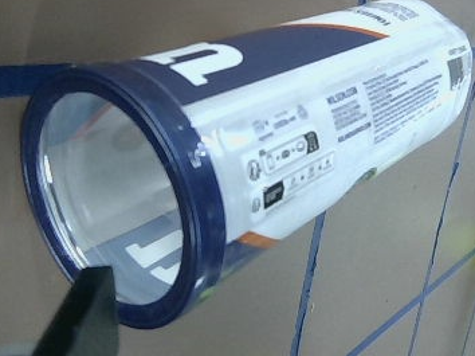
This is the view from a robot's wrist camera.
From the viewpoint of this photo, the tennis ball bucket located at column 172, row 163 is 6.1 inches away.
With the gripper as reference, the tennis ball bucket located at column 172, row 163 sits to the left.
Pointing the TCP at the tennis ball bucket located at column 172, row 163 means moving it in the image up.
